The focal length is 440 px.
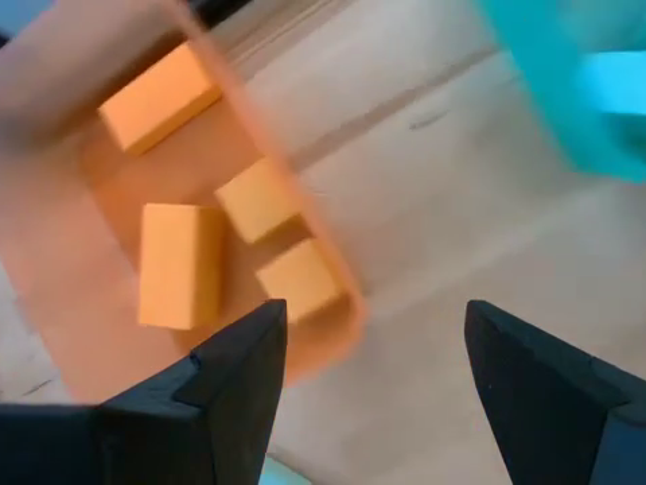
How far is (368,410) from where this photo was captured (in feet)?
0.727

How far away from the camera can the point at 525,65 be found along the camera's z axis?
0.199 meters

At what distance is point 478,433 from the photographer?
0.209 m

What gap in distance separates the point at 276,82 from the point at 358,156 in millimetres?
60

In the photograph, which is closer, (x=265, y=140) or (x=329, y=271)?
(x=329, y=271)

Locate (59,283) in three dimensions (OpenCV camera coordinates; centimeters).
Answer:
(-12.9, 2.0, 21.9)

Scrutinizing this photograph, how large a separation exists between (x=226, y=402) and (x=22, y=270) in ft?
0.599

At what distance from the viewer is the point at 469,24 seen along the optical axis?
0.210 meters

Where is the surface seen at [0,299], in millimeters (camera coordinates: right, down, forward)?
(-199, 35, 276)

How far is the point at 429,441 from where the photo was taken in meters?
0.214

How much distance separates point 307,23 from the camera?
229 millimetres

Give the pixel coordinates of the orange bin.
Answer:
(31, 310)

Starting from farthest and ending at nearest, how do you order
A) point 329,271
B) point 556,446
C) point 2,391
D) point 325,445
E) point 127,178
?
point 2,391
point 127,178
point 325,445
point 329,271
point 556,446

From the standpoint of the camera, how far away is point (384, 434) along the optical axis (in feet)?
0.720

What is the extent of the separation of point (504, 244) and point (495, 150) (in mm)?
46

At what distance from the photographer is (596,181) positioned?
0.644 ft

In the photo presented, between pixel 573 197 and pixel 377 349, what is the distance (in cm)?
12.0

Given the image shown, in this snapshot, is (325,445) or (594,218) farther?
(325,445)
